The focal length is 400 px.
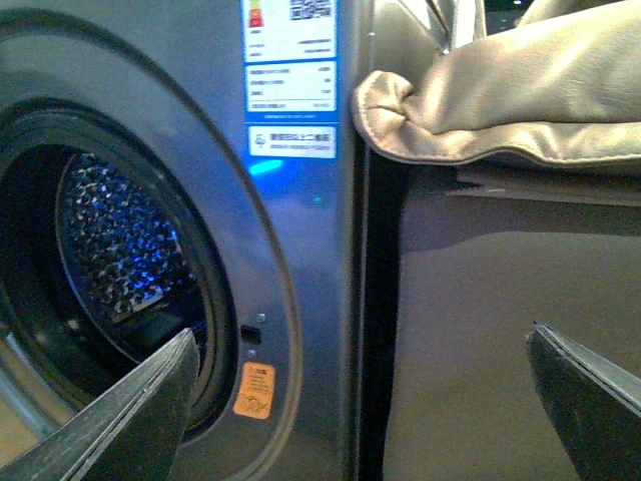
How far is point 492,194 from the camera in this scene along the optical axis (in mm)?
251

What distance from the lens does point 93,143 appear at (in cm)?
34.3

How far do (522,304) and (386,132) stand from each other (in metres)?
0.14

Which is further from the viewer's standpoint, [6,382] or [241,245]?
[6,382]

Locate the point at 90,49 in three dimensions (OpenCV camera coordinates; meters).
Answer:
(-0.175, -0.149, 0.300)

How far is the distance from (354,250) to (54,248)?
18.99 inches

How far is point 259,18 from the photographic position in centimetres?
24.3

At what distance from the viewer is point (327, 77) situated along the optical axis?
9.42 inches

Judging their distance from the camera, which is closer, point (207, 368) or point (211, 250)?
point (211, 250)

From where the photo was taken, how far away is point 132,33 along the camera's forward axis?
0.915 feet

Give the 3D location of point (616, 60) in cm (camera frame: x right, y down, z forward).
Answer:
(15.4, -9.6, 20.6)

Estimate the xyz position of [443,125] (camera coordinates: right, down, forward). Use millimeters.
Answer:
(70, -68, 228)

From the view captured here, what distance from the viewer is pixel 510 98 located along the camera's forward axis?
0.22 meters

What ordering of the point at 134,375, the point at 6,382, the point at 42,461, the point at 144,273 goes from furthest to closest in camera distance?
the point at 144,273 > the point at 6,382 > the point at 134,375 > the point at 42,461

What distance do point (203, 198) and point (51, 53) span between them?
173 mm

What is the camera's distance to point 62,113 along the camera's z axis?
1.129 ft

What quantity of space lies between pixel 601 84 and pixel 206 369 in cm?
36.7

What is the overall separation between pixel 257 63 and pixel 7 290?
0.48m

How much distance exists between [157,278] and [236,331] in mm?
463

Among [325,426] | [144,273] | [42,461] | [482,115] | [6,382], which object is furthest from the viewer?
[144,273]

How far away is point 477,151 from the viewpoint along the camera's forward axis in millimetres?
207

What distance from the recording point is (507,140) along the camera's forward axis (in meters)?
0.20

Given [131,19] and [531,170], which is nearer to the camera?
[531,170]
